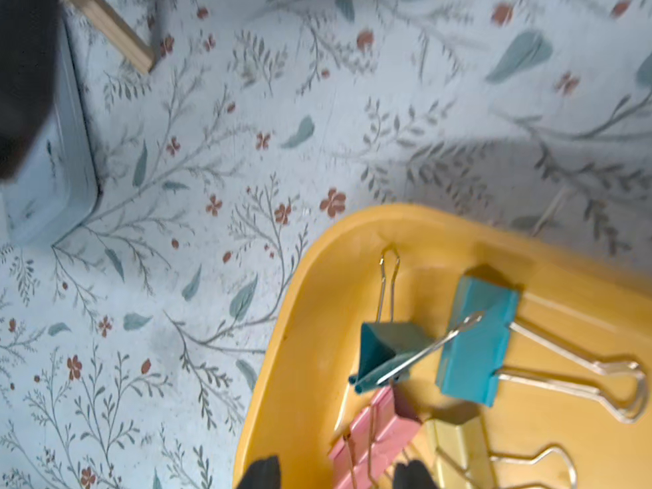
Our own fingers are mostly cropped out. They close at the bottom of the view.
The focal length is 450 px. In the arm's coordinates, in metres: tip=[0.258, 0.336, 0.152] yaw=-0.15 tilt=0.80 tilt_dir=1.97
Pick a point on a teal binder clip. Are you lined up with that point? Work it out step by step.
Teal binder clip: pixel (472, 371)
Going straight down, the gripper lands at: (470, 400)
Offset right in the picture ~ 0.001 m
Offset up in the picture ~ 0.012 m
Picture right, in the arm's axes = (cos(yaw), sin(yaw)) = (cos(-0.15), sin(-0.15)) = (0.989, -0.149)
Picture up, in the arm's axes = (-sin(yaw), cos(yaw)) = (0.149, 0.989)
Move = offset right * picture right + offset up * picture up = 0.001 * (0.989, -0.149) + 0.012 * (0.149, 0.989) = (0.003, 0.012) m
Goal = tip + move = (0.258, 0.336) + (0.003, 0.012) = (0.261, 0.348) m
Distance to move = sqrt(0.003**2 + 0.012**2) = 0.012 m
Lined up (within 0.02 m)? 0.012 < 0.02, so yes
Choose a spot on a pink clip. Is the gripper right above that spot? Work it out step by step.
Pink clip: pixel (370, 445)
Going straight down, the gripper lands at: (470, 400)
Offset right in the picture ~ -0.046 m
Offset up in the picture ~ -0.021 m
Picture right, in the arm's axes = (cos(yaw), sin(yaw)) = (cos(-0.15), sin(-0.15)) = (0.989, -0.149)
Picture up, in the arm's axes = (-sin(yaw), cos(yaw)) = (0.149, 0.989)
Move = offset right * picture right + offset up * picture up = -0.046 * (0.989, -0.149) + (-0.021) * (0.149, 0.989) = (-0.049, -0.014) m
Goal = tip + move = (0.258, 0.336) + (-0.049, -0.014) = (0.209, 0.322) m
Distance to move = sqrt((-0.049)**2 + (-0.014)**2) = 0.051 m
Lined up (within 0.02 m)? 0.051 >= 0.02, so no
